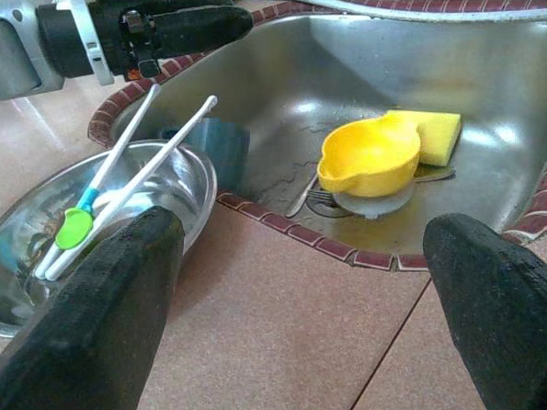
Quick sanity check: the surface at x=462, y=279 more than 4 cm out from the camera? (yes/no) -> Yes
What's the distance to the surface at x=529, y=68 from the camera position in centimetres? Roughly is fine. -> 35 cm
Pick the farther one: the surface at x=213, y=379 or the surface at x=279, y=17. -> The surface at x=279, y=17
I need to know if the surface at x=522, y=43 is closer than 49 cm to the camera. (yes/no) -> Yes
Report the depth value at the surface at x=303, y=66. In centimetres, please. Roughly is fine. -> 54 cm
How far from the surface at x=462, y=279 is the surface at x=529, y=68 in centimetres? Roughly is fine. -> 37 cm
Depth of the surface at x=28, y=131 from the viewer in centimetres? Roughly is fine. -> 42 cm
